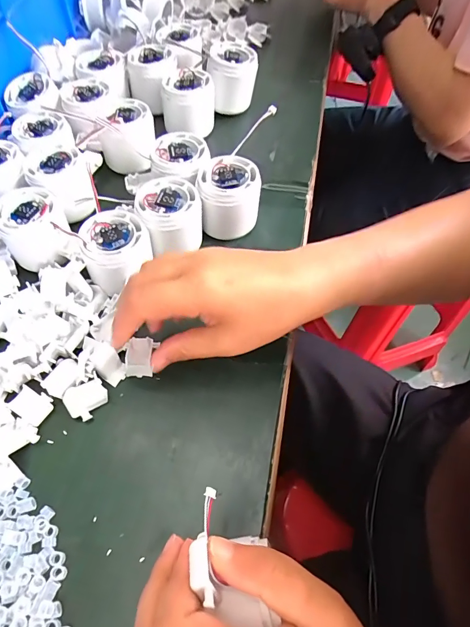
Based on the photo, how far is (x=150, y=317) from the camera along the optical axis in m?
0.233

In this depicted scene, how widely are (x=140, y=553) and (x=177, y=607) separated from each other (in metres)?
0.093

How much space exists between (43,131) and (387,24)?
1.628ft

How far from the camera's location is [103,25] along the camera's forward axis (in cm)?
57.8

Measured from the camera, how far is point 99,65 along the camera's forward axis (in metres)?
0.466

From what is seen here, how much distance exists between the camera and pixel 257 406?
0.273m

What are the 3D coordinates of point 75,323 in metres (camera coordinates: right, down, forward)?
(-0.131, 0.010, 0.286)

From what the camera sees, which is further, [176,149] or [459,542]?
[176,149]

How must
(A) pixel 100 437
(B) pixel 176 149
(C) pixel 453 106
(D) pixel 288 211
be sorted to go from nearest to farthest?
1. (A) pixel 100 437
2. (B) pixel 176 149
3. (D) pixel 288 211
4. (C) pixel 453 106

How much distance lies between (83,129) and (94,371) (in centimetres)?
28.3

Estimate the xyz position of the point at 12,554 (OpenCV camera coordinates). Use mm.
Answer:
(-143, 154, 196)

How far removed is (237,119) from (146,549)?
1.632 feet

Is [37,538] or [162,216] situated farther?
[162,216]

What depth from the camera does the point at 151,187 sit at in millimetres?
342

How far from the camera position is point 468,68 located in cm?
52.9

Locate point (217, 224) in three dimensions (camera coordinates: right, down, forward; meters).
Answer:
(-0.019, -0.078, 0.363)

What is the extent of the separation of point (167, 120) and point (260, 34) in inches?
9.90

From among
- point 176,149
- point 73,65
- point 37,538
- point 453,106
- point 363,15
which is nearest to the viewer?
point 37,538

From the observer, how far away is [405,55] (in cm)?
56.0

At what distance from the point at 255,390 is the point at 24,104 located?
1.290 feet

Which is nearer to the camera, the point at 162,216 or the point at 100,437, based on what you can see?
the point at 100,437

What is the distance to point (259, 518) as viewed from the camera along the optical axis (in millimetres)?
227

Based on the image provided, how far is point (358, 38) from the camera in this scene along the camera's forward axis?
616 millimetres
